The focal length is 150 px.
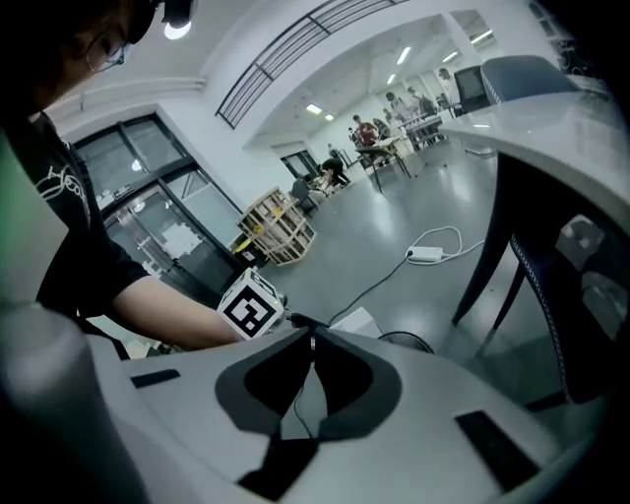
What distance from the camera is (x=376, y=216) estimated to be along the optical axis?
149.8 centimetres

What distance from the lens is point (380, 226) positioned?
131.8 cm

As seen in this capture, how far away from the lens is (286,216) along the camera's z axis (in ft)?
6.150

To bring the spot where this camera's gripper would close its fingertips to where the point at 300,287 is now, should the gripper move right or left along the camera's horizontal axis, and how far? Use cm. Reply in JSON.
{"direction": "left", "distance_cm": 12.2}

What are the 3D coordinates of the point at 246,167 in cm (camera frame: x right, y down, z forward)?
(-155.1, -202.5, 295.8)

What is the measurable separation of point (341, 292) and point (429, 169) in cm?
193.1

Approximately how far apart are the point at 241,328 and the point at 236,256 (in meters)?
2.808

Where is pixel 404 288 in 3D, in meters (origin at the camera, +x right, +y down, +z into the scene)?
(0.505, 0.186, 0.751)

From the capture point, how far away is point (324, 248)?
5.597ft

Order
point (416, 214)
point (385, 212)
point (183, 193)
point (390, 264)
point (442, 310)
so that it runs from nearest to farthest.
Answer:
point (442, 310) → point (390, 264) → point (416, 214) → point (385, 212) → point (183, 193)

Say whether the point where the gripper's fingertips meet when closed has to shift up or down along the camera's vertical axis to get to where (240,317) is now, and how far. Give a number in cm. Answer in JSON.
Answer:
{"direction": "down", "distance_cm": 2.3}

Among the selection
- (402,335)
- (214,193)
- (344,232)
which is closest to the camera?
(402,335)

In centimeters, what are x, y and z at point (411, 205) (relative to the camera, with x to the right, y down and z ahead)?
(93.5, -48.3, 123.1)

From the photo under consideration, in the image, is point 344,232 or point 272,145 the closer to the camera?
point 344,232

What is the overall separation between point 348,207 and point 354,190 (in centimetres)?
71.3

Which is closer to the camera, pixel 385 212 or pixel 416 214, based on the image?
pixel 416 214

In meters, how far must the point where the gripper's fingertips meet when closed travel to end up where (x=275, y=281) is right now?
1.881

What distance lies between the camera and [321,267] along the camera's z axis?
145.6cm

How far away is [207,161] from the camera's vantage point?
2.219 m

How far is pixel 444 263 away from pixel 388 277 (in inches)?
13.48

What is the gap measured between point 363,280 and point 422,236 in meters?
0.524

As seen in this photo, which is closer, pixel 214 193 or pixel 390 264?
pixel 390 264

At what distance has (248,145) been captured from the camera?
309.0 centimetres

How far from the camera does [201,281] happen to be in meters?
2.030

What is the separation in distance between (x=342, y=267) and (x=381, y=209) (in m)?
0.853

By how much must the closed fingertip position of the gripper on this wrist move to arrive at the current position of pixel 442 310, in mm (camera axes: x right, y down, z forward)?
(598, 199, 429)

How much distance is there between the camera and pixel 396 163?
94.20 inches
